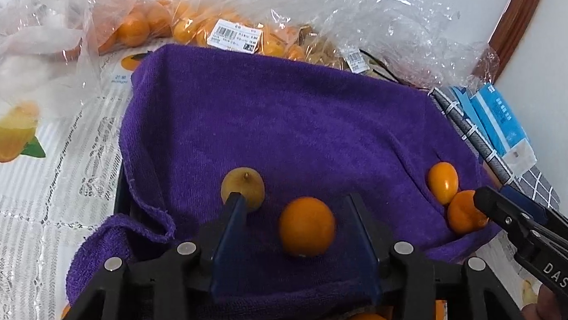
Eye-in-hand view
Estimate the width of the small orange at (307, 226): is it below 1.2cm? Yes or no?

No

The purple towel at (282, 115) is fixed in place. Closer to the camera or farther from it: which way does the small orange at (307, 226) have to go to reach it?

farther

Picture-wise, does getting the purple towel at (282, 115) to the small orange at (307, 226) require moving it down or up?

down

